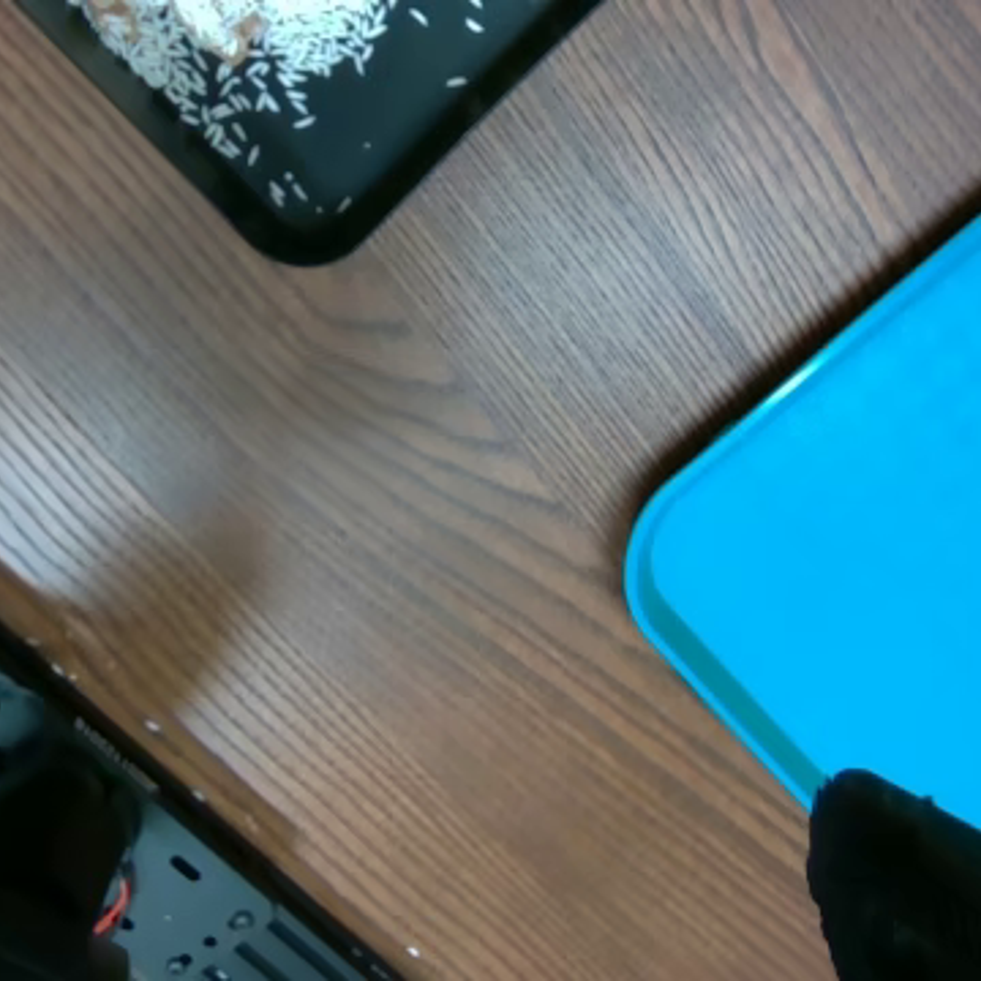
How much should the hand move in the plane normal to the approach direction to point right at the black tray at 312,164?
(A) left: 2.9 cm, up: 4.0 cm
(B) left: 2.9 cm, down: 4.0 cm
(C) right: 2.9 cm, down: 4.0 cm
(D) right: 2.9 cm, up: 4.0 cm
A
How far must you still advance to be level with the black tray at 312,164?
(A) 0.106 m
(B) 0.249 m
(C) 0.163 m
B
